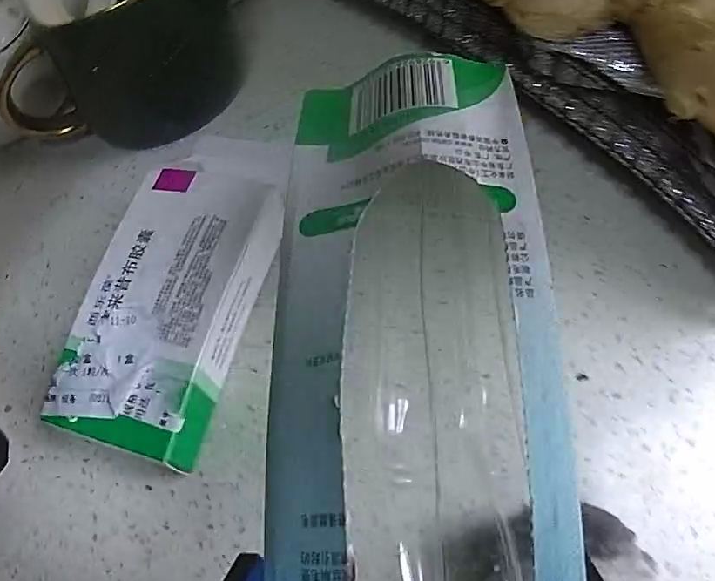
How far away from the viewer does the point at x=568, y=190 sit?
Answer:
approximately 23.4 centimeters
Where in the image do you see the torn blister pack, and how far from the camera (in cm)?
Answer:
x=424, y=441, 10.6 centimeters
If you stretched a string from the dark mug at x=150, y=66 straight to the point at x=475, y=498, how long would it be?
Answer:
approximately 24.5 centimeters
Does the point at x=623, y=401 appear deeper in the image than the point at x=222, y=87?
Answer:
no
